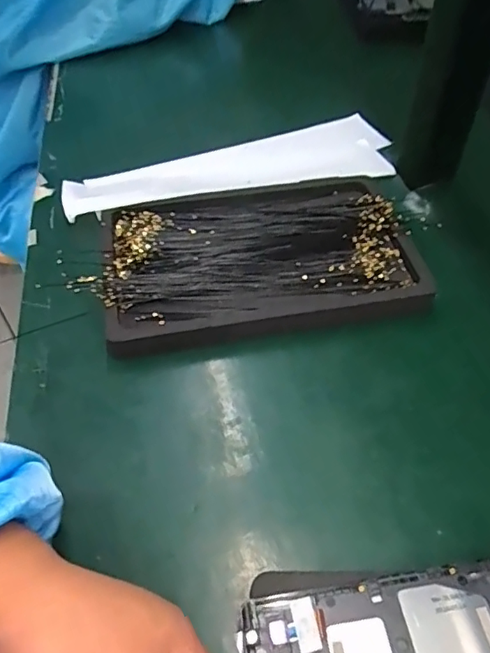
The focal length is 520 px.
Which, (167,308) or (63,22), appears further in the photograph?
(63,22)

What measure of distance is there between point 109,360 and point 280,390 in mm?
121

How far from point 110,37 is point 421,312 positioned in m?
0.542

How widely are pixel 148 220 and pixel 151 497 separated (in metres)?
0.233

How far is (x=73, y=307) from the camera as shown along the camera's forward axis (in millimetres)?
381

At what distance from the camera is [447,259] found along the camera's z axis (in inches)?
16.20

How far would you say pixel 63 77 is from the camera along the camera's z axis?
63.1 centimetres

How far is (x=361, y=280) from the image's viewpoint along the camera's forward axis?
15.83 inches

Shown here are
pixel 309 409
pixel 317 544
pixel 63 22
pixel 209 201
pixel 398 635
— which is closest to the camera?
pixel 398 635

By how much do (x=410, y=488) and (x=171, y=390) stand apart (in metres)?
0.165

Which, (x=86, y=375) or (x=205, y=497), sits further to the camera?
(x=86, y=375)

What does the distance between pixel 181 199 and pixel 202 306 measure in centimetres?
12.1

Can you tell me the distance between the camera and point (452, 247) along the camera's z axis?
42.5cm

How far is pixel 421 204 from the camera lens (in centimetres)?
45.9

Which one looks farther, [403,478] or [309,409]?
[309,409]

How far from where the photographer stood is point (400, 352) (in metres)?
0.363

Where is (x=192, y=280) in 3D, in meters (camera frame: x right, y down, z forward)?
(-0.041, -0.036, 0.403)

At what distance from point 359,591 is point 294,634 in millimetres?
38

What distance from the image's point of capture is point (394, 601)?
25.0 cm

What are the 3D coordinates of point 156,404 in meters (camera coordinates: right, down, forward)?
(-0.059, 0.052, 0.348)

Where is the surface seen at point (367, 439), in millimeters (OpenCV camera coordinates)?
(79, 73, 335)

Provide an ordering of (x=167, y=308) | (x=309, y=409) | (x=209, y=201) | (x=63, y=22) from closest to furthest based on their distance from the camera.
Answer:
(x=309, y=409)
(x=167, y=308)
(x=209, y=201)
(x=63, y=22)

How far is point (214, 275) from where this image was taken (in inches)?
15.96
